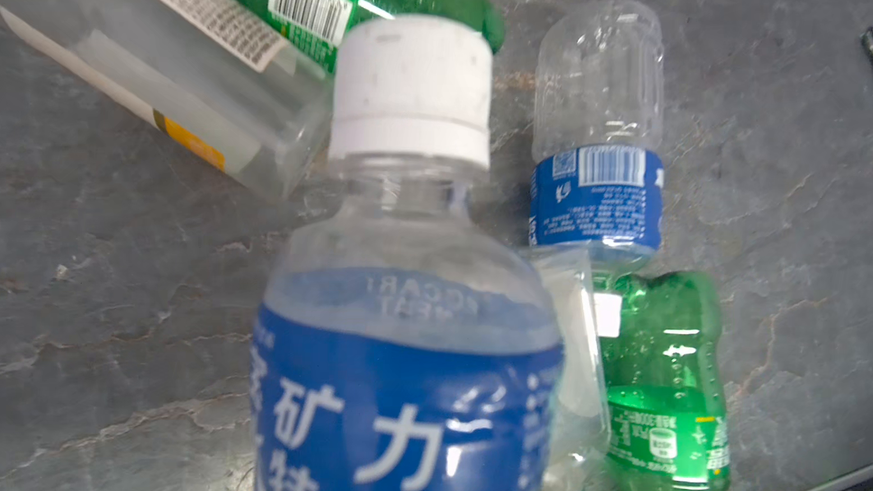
### In a horizontally flipped copy of this photo, which side would the green bottle near 669,457 be on compared with the white cap near 414,62, right or left?
Left

### If the arm on the image's right takes whichever of the two is further right, which does it take, the white cap near 414,62 or the green bottle near 669,457?
The green bottle

